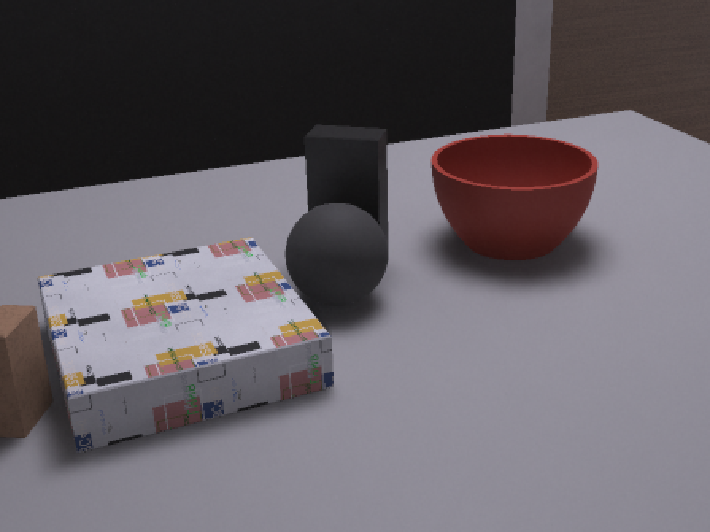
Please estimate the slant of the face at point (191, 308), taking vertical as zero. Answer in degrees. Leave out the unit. 90
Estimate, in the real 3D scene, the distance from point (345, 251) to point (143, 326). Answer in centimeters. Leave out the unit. 10.9
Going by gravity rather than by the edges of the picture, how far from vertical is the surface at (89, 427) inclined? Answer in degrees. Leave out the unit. 0
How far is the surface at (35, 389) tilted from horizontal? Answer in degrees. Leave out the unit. 90
